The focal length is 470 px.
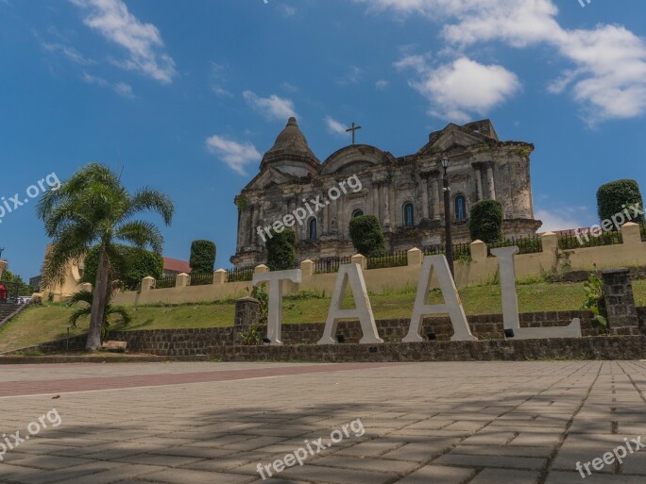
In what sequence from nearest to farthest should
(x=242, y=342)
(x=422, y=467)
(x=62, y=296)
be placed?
1. (x=422, y=467)
2. (x=242, y=342)
3. (x=62, y=296)

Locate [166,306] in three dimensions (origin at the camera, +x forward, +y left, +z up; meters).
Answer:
(27.51, 9.14, -3.75)

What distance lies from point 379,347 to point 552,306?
6975 millimetres

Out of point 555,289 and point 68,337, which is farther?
point 68,337

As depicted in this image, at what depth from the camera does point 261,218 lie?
42732 millimetres

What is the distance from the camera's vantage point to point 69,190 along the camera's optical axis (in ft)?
64.9

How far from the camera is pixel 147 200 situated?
20784 millimetres

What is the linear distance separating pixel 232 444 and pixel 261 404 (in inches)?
67.4

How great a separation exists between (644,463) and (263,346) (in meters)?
12.8

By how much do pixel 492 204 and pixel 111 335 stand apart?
21.5m

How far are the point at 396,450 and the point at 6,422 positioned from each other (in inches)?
116

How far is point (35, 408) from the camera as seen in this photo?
409 cm

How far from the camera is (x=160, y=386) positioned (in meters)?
6.13

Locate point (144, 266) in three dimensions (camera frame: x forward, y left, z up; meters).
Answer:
(32.55, 12.31, -1.69)

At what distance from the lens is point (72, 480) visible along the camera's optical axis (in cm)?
179

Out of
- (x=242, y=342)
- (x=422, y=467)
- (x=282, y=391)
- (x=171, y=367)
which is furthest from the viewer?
(x=242, y=342)

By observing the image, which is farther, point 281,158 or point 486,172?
point 281,158

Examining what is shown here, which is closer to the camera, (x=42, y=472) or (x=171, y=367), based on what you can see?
(x=42, y=472)

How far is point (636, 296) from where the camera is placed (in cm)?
1491

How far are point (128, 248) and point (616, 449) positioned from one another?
20.6 metres

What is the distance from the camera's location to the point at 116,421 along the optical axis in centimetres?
327

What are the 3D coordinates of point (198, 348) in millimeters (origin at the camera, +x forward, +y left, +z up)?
(18368, 4851, -4172)

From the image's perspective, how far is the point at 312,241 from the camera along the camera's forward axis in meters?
38.3
